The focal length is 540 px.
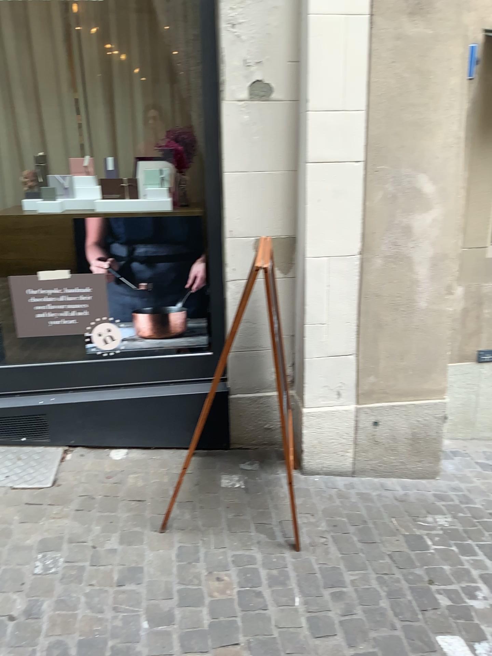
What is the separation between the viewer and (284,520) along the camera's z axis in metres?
2.31

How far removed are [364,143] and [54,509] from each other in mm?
2009

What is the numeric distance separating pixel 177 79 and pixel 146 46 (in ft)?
0.73

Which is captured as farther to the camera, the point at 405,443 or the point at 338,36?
the point at 405,443

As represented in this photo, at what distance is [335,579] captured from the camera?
2055mm

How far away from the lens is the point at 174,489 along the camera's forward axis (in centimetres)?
236

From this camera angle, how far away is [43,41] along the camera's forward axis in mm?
2793

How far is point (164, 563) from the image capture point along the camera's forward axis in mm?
2033

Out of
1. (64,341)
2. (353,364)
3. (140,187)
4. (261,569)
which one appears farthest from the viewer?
(140,187)

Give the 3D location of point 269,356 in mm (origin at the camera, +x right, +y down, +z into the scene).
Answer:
(120, 176, 2709)

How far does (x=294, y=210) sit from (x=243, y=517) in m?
1.40

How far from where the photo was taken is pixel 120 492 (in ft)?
7.87

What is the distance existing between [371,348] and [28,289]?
1646mm

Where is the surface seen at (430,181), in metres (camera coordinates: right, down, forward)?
(0.82, -0.61, 2.40)

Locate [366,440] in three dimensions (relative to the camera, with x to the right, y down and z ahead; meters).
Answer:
(0.60, 0.60, 2.71)

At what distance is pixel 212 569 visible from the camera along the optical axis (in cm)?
204

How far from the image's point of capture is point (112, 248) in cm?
256

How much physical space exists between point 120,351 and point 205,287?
0.53 metres

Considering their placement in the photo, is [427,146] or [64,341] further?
[64,341]

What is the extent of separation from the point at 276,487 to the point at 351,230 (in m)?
1.22

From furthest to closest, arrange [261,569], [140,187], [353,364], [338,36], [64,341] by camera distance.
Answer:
[140,187] → [64,341] → [353,364] → [338,36] → [261,569]

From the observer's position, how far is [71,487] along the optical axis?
240cm

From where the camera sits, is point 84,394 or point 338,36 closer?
point 338,36
